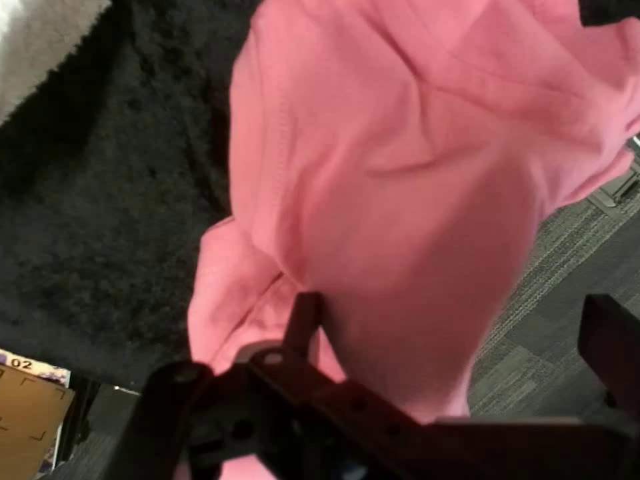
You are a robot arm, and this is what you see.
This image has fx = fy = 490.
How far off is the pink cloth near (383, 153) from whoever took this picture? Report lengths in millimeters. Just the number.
155
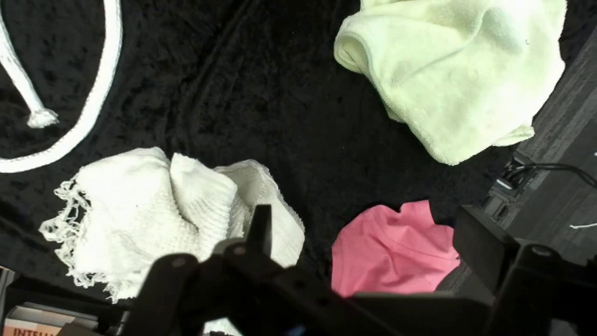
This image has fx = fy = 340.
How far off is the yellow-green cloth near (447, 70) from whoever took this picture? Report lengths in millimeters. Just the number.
317
